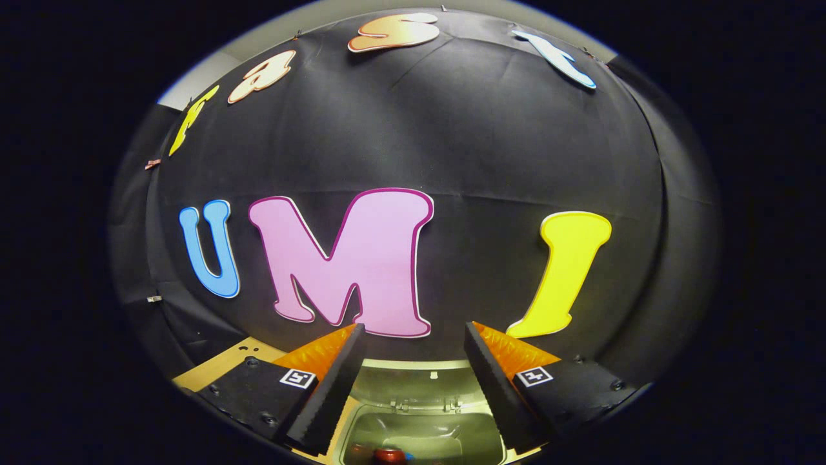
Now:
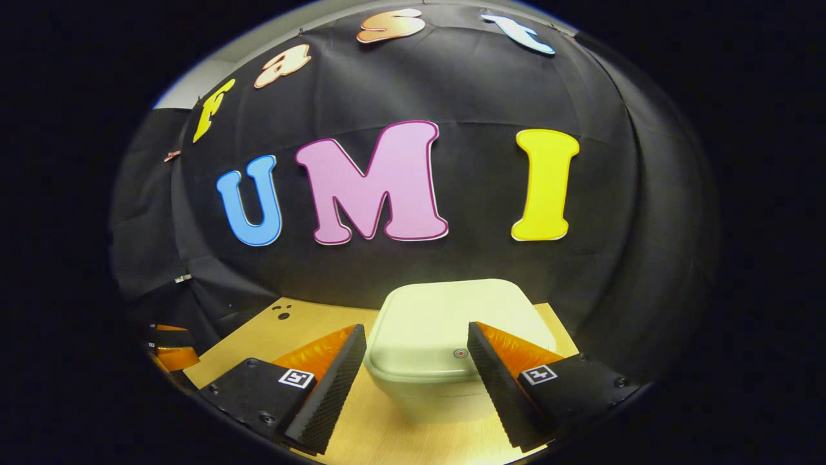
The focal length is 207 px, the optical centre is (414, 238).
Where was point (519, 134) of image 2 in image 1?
[546, 221]
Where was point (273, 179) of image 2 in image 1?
[228, 232]
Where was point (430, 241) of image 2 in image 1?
[408, 339]
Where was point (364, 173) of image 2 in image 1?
[327, 255]
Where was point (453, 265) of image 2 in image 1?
[431, 359]
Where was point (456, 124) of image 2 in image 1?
[461, 199]
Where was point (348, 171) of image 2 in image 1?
[308, 248]
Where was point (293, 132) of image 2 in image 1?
[252, 176]
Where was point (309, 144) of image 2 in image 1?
[264, 200]
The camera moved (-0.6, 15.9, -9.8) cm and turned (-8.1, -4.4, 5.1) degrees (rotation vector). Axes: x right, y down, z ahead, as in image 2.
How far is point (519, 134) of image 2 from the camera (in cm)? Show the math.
Match in image 1: (546, 221)
Lens distortion: too large to triangulate
Estimated depth: about 33.7 cm
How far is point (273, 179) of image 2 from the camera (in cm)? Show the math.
Match in image 1: (228, 232)
Lens distortion: too large to triangulate
Estimated depth: about 45.7 cm
